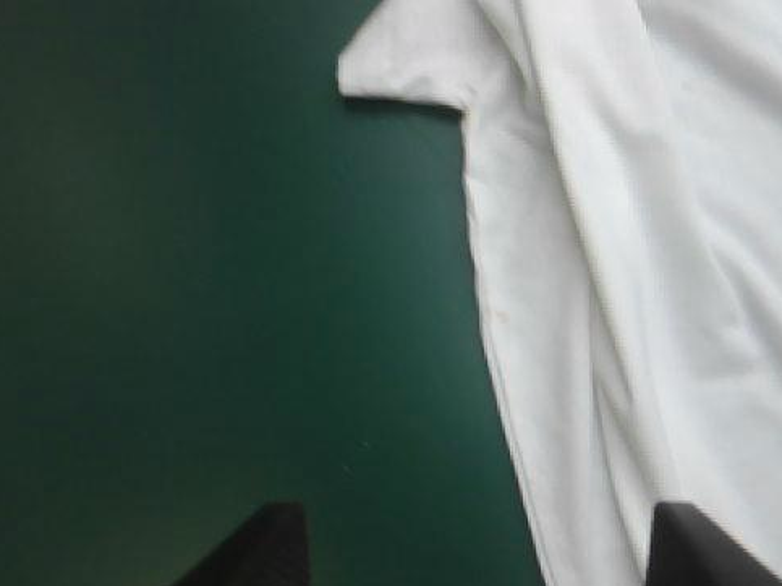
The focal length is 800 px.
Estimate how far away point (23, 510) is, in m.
0.350
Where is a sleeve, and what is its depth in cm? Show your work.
Location: (416, 49)
Endpoints: (352, 41), (490, 57)
Apparent span = sqrt((490 - 352)^2 + (57 - 41)^2) = 139 px
Real span: about 6.6 cm
Distance = focal length * real span / apparent span = 800 * 6.6 / 139 = 38.0 cm
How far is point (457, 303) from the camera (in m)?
0.352
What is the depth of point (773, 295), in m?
0.336
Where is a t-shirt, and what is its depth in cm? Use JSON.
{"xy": [734, 201], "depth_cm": 34.7}
